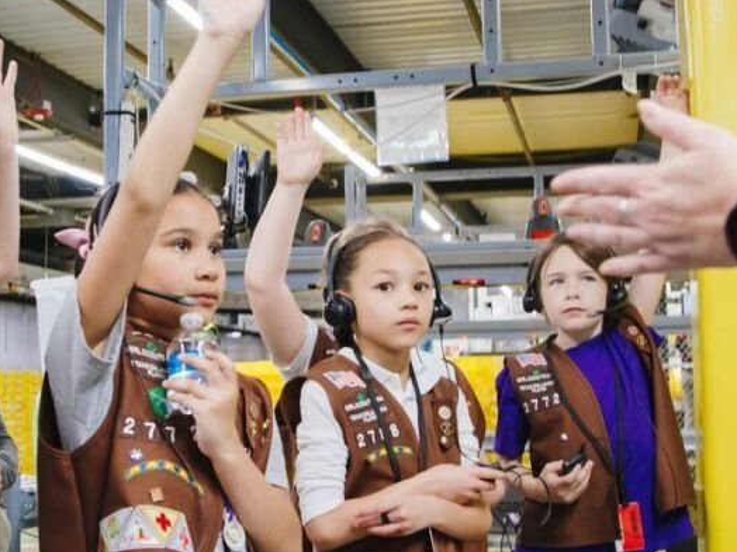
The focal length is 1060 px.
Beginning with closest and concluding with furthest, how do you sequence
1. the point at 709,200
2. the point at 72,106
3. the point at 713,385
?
the point at 709,200 → the point at 713,385 → the point at 72,106

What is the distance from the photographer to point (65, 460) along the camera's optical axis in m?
1.75

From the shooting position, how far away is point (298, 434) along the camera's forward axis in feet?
8.24

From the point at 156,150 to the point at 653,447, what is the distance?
239 centimetres

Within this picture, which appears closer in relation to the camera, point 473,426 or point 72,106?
point 473,426

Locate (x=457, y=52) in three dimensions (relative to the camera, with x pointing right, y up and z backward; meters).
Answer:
(0.98, 2.54, -12.32)

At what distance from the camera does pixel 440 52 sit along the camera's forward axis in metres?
12.4

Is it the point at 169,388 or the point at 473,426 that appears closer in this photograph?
the point at 169,388

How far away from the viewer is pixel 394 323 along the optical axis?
268 cm

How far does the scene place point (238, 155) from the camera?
357 cm

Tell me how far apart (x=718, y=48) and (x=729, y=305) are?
677mm

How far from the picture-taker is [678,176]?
1052 millimetres

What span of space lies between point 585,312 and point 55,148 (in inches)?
461

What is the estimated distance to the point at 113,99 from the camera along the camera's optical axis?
3.75m

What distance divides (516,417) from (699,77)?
1267mm

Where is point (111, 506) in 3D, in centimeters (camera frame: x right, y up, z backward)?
(-42, -38, -171)

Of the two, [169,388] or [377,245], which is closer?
[169,388]

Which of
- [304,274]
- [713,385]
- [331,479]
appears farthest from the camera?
[304,274]

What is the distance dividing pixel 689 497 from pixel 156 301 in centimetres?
226

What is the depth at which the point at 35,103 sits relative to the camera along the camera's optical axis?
1103 centimetres

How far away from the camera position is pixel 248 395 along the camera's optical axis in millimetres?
2044

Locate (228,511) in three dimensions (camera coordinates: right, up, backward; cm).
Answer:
(-25, -42, -184)

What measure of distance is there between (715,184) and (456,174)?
7.01 metres
